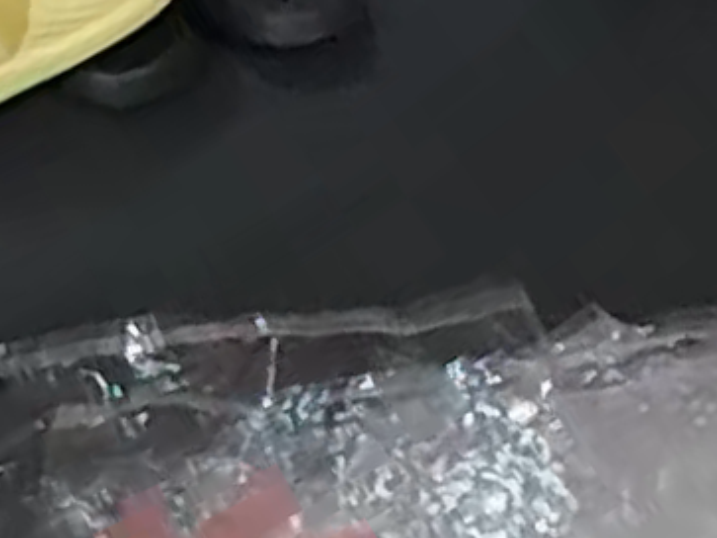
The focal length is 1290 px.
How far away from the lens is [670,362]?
0.540 m

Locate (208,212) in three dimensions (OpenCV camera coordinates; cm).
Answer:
(-9.9, -3.7, 85.1)

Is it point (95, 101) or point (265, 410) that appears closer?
point (265, 410)

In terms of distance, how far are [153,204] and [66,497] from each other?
33.0cm

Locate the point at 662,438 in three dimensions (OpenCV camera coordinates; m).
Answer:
(0.115, 0.064, 0.514)

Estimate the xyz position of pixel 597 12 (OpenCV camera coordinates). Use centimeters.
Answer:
(16.7, -18.0, 92.9)

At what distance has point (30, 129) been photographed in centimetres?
72.7

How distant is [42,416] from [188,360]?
0.211ft

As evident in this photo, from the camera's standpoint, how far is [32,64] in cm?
70.4

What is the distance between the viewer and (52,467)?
0.526m

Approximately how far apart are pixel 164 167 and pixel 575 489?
15.65 inches

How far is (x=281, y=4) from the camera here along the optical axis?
2.642ft

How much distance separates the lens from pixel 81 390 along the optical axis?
52.5cm

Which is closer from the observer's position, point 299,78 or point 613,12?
point 299,78

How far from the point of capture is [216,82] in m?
0.780

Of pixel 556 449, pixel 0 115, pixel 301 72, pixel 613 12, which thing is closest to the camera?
pixel 556 449

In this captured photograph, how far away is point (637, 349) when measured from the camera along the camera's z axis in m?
0.545

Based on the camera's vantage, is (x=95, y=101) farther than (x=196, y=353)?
Yes

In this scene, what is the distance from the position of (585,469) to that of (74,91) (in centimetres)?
37.3

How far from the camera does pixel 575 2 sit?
0.927 m

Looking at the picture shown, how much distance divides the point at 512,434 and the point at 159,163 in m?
0.365

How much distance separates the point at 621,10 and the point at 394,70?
0.602 feet

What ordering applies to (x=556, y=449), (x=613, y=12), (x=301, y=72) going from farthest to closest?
(x=613, y=12)
(x=301, y=72)
(x=556, y=449)
